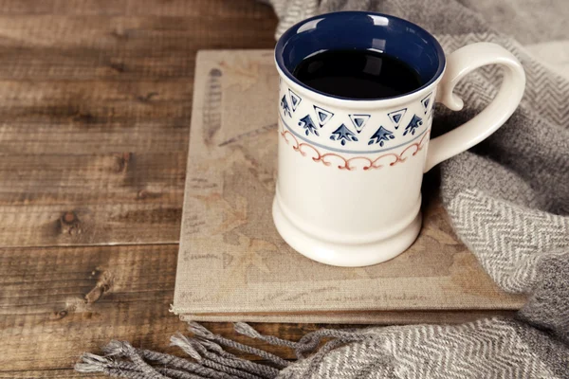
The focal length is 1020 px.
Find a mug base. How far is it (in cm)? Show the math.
Pixel: (344, 250)
Endpoints: (284, 239), (411, 244)
Size in pixels = √((411 - 284)² + (244 - 239)²) = 127 px
Real size ≈ 7.1 cm
Depth = focal length × real size / size in pixels = 1020 × 7.1 / 127 = 57.0 cm
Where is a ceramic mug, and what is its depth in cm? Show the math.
Pixel: (371, 138)
Endpoints: (297, 250), (433, 38)
Size in pixels = √((433 - 297)² + (250 - 38)²) = 252 px
Real size ≈ 13.5 cm
Depth = focal length × real size / size in pixels = 1020 × 13.5 / 252 = 54.6 cm
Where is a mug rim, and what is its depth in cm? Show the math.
Pixel: (361, 12)
Endpoints: (274, 52), (445, 60)
Size in pixels = √((445 - 274)² + (60 - 52)²) = 171 px
Real size ≈ 8.9 cm
Depth = focal length × real size / size in pixels = 1020 × 8.9 / 171 = 53.1 cm
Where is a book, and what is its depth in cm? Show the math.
Pixel: (254, 246)
Endpoints: (189, 153), (510, 312)
Size in pixels = √((510 - 189)² + (312 - 153)²) = 358 px
Real size ≈ 20.4 cm
Depth = focal length × real size / size in pixels = 1020 × 20.4 / 358 = 58.1 cm
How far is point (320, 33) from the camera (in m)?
0.554
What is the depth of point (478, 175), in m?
0.586
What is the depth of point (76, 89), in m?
0.715
